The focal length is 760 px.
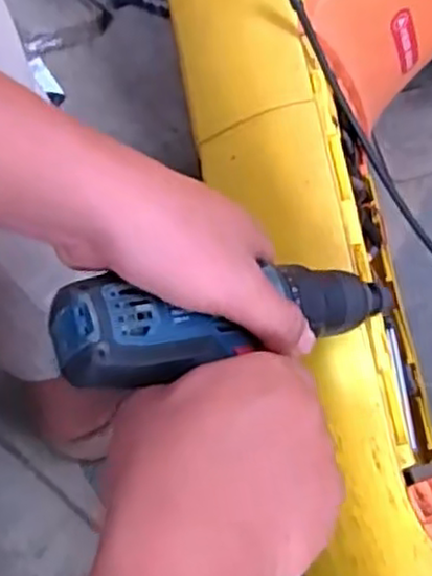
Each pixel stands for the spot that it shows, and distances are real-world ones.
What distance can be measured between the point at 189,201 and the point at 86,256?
51 mm

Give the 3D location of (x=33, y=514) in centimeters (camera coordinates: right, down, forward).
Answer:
(-16.7, 21.0, 71.6)

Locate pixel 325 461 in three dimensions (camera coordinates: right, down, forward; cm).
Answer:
(4.5, 7.1, 30.4)

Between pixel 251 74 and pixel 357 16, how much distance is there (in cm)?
10.0

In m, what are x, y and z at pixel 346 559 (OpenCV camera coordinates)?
(0.073, 0.153, 0.415)

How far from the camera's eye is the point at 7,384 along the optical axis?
0.745 metres

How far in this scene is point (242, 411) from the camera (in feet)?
0.960

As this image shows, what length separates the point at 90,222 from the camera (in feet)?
1.004

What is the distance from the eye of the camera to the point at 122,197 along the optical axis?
302 millimetres

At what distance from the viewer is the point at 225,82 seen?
519mm

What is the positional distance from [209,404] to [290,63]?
29.0 centimetres

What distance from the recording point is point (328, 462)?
30.5cm

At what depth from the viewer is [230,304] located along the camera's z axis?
33.1 centimetres

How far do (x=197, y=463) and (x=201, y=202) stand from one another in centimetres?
11.9

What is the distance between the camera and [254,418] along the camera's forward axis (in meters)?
0.291

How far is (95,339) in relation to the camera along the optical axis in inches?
12.53

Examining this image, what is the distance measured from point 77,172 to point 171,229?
4.2 centimetres

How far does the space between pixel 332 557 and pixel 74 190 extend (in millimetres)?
258
